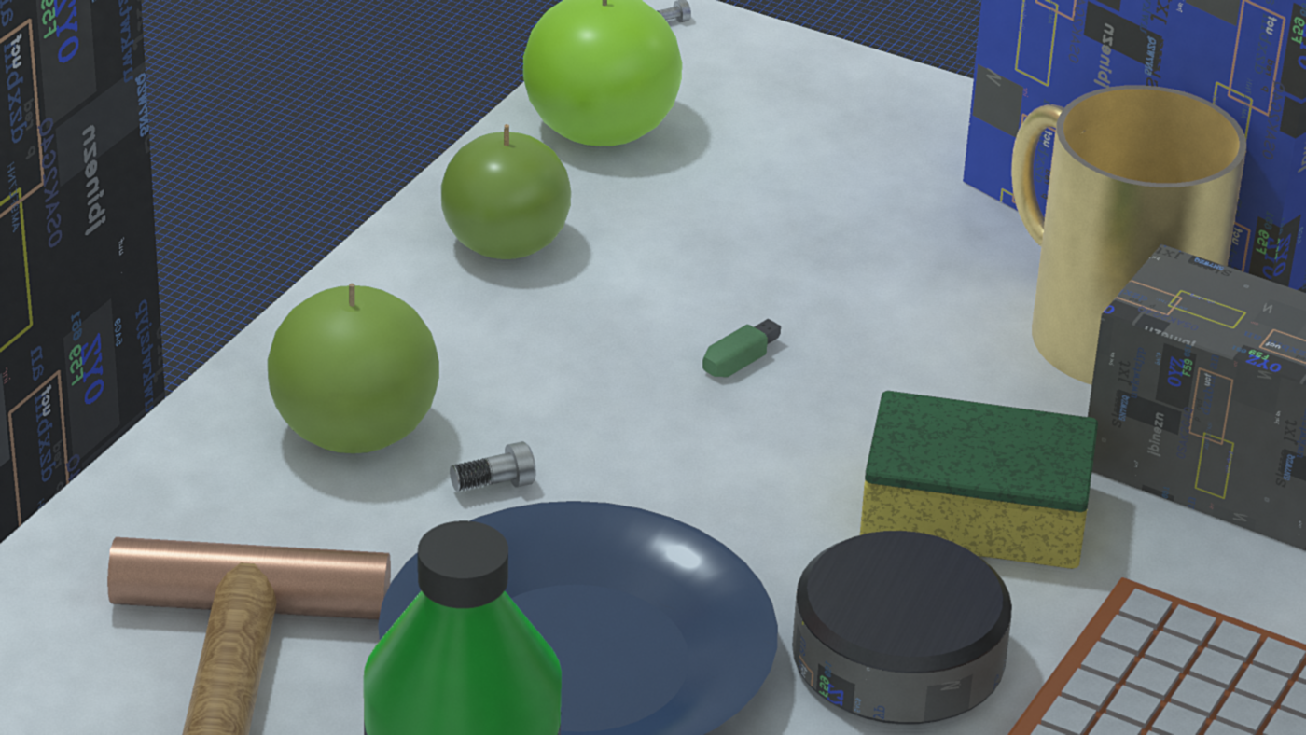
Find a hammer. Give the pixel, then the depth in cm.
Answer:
[242, 606], 135.6 cm

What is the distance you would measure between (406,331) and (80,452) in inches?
28.15

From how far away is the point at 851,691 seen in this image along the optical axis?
134.5 cm

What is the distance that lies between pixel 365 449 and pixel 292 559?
3.65 inches

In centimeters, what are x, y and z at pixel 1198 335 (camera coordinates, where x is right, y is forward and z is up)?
(22.4, 142.8, 1.3)

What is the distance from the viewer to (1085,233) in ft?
4.913

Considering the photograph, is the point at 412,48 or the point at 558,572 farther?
the point at 412,48

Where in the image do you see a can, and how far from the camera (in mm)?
[901, 627], 1346 mm

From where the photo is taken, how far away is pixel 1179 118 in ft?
5.045

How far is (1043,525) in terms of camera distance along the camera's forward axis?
142.0cm

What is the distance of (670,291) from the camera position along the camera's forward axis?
1584 millimetres

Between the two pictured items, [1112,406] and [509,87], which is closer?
[1112,406]

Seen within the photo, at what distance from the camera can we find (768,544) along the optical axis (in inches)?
56.66

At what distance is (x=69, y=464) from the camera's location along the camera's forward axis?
211.0 centimetres

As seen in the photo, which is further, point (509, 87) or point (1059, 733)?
point (509, 87)

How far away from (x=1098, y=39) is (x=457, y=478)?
36.2 centimetres

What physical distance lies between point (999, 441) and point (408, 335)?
0.821 feet

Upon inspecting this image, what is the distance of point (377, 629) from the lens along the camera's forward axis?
4.551 ft

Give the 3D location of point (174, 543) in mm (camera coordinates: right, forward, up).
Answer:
(-191, 1385, -70)
